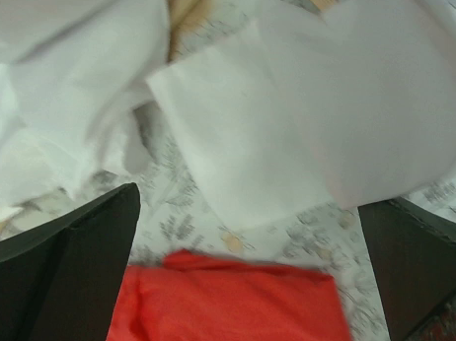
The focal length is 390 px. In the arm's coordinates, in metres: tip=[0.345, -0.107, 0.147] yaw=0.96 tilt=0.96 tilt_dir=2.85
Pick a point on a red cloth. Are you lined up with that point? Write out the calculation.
Red cloth: pixel (199, 315)
Going straight down, the gripper lands at: (331, 173)
Error right in the image ≈ -0.097 m
Error up in the image ≈ -0.111 m
Image right, in the arm's axes = (cos(yaw), sin(yaw)) = (cos(0.96), sin(0.96)) = (0.574, 0.819)
Image up, in the arm's axes = (-sin(yaw), cos(yaw)) = (-0.819, 0.574)
Move = error right × image right + error up × image up = -0.097 × (0.574, 0.819) + (-0.111) × (-0.819, 0.574) = (0.035, -0.143) m
Goal = tip + move = (0.345, -0.107) + (0.035, -0.143) = (0.380, -0.250) m
Length of the move = √(0.035² + (-0.143)²) = 0.147 m
Lined up (within 0.02 m)? 0.147 ≥ 0.02, so no
